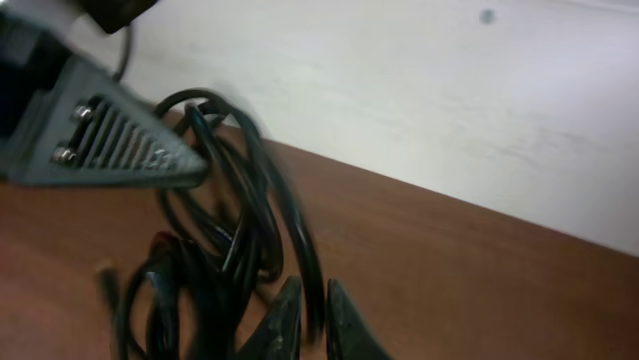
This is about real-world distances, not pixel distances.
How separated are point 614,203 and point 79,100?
74.5 cm

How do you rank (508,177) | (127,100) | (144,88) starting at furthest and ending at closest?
(144,88) → (508,177) → (127,100)

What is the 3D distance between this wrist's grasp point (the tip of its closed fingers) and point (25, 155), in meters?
0.14

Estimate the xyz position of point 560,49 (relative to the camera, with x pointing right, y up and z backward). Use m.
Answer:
(0.345, 0.183, -0.455)

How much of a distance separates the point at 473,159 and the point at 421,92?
16.2 centimetres

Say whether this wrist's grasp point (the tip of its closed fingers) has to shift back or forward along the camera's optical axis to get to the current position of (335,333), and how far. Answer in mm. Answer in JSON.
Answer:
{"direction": "back", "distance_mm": 31}

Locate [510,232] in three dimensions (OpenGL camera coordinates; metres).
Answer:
(0.365, -0.102, -0.608)

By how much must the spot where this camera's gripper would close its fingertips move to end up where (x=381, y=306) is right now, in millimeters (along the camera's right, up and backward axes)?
(94, -151, -374)

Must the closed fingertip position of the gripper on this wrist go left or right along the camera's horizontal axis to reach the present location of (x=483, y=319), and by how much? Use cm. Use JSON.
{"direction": "right", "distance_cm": 24.3}

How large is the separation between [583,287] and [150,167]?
0.67 metres

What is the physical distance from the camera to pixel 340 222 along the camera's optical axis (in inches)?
23.05

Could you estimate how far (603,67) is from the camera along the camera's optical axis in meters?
0.45

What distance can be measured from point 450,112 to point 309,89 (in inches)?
10.54

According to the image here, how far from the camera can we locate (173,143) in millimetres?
173

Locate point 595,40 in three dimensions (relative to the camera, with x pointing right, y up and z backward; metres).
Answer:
(0.378, 0.187, -0.437)

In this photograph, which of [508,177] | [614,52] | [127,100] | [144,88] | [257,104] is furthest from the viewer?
[144,88]

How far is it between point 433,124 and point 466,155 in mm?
87

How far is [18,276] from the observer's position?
44.8 cm

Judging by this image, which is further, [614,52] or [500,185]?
[500,185]

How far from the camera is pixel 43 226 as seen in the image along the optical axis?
51.5cm

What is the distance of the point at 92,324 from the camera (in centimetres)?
40.9

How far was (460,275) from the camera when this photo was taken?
52.4 cm

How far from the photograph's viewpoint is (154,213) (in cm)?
55.7

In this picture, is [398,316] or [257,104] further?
[257,104]

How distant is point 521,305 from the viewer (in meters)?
0.49

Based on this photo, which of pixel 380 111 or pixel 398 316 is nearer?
pixel 398 316

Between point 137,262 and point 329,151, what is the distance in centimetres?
41.7
